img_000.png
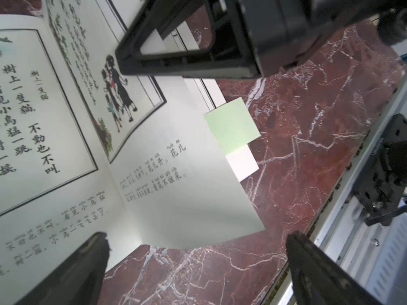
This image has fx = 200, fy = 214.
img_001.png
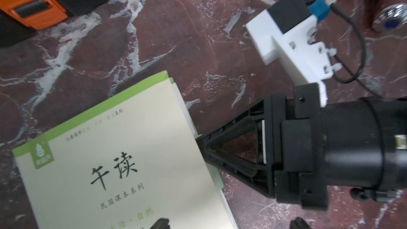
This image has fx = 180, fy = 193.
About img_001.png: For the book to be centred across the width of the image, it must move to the right.
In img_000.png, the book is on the left.
